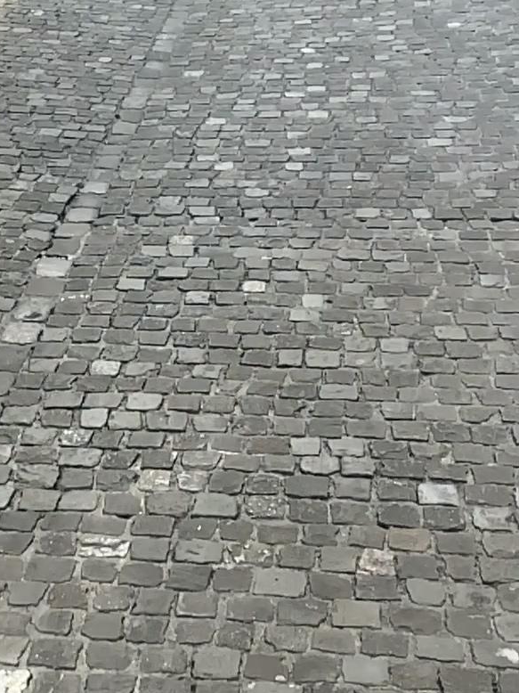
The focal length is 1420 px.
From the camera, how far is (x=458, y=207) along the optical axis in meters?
5.01

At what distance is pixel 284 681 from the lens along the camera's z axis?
2602 mm

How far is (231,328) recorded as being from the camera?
4100 mm

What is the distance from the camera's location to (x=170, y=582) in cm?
292

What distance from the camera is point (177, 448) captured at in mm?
3465

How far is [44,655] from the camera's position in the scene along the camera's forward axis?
2.65 meters

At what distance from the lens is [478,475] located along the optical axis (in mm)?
3366

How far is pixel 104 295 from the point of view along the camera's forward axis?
169 inches
